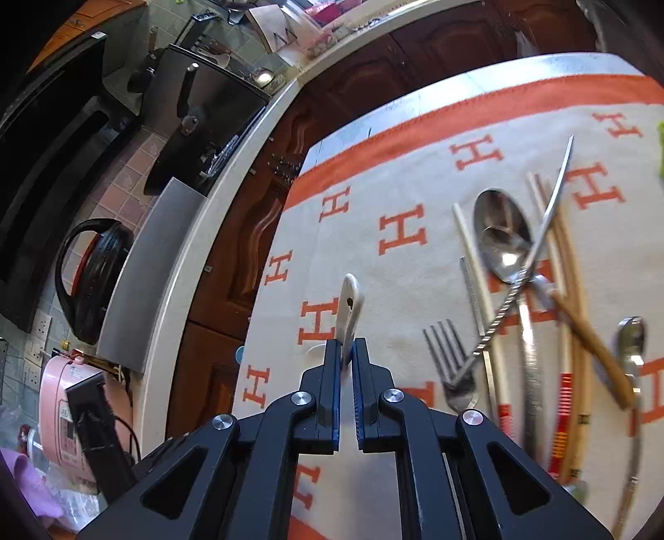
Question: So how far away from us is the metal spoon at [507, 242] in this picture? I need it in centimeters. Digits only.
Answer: 14.1

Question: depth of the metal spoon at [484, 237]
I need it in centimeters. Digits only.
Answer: 15.3

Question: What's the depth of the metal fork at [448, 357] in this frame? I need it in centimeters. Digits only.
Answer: 14.5

